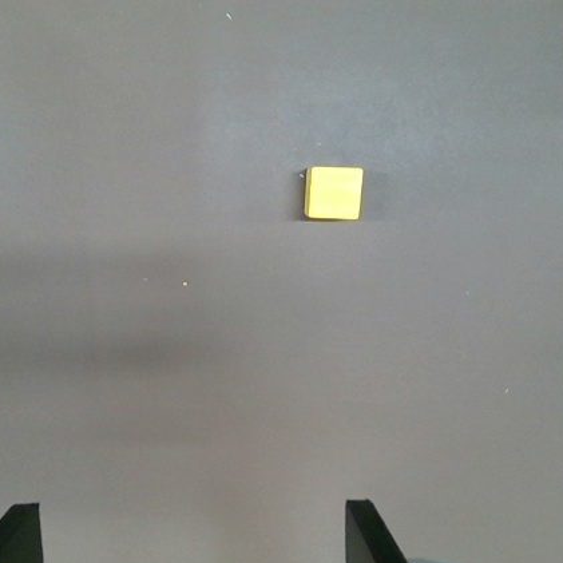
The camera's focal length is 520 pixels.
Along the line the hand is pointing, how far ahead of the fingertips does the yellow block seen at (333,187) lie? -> About 367 mm along the axis.
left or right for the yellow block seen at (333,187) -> Right, judging by the image.
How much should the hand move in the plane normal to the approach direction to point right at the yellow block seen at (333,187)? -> It's 119 mm to the right and 152 mm up.
